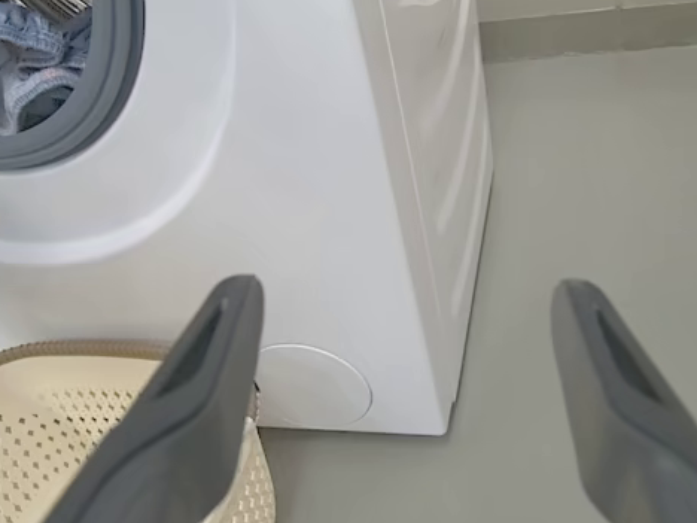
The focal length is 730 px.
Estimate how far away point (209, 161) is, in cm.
46.2
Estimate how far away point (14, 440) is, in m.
0.608
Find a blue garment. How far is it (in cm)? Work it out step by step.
Position in the image: (18, 55)
Edge pixels: (19, 5), (19, 128)
Size in the image = 128 − 5 = 123 px
True size ≈ 8.6 cm
Depth = focal length × true size / size in the image = 730 × 8.6 / 123 = 51.0 cm
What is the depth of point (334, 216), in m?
0.464
